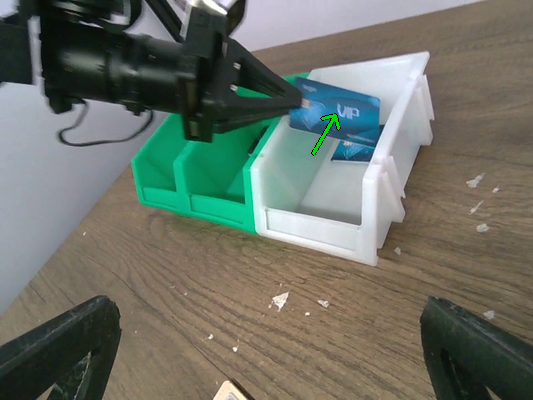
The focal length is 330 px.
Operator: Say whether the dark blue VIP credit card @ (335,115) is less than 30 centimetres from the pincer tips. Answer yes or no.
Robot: Yes
